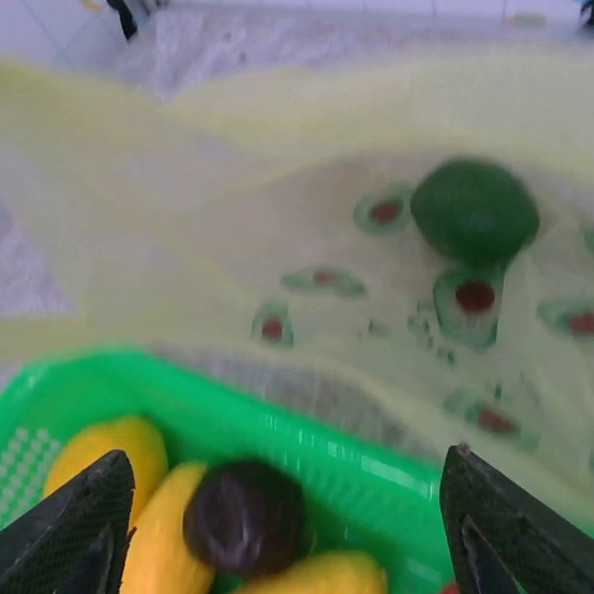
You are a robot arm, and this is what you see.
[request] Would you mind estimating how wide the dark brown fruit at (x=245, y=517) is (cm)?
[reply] 6.0
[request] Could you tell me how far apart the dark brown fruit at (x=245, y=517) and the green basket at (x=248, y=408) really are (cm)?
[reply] 5.2
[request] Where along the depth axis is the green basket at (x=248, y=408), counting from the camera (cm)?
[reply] 22.7
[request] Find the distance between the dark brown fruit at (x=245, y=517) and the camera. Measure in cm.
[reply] 22.7
